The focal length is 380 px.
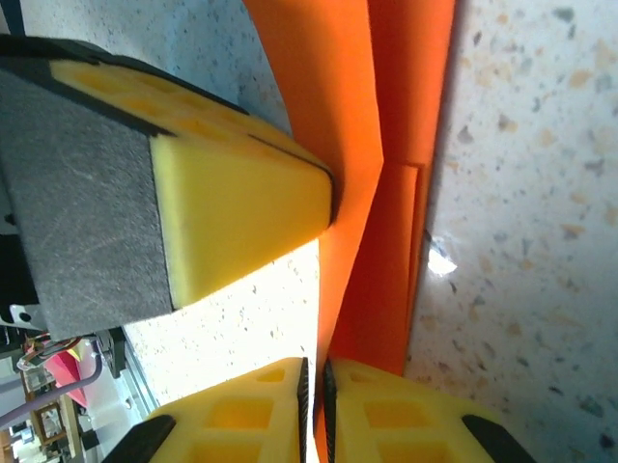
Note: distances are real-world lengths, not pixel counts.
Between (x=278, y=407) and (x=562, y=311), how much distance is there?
0.050 m

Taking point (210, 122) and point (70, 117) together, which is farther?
point (210, 122)

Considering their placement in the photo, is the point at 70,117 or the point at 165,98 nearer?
the point at 70,117

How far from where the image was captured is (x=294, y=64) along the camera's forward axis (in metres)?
0.092

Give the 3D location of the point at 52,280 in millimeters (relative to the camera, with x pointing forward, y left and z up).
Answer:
(77, 53, -9)

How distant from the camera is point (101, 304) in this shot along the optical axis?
7.8cm

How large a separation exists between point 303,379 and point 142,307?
0.123 feet

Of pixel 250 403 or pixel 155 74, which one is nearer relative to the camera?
pixel 250 403

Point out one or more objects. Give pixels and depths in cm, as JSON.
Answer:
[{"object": "layered paper", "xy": [386, 193], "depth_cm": 8.0}]

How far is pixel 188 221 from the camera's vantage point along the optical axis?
69mm

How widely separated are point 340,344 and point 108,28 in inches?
8.70

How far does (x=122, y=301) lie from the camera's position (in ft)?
0.251

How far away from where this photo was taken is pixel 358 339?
3.68 inches

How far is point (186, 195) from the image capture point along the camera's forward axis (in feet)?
0.220

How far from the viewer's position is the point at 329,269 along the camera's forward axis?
90mm

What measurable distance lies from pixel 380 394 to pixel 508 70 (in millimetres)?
60

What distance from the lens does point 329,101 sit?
8.5cm

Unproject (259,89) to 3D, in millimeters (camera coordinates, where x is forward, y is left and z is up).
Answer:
(114, 15, 44)
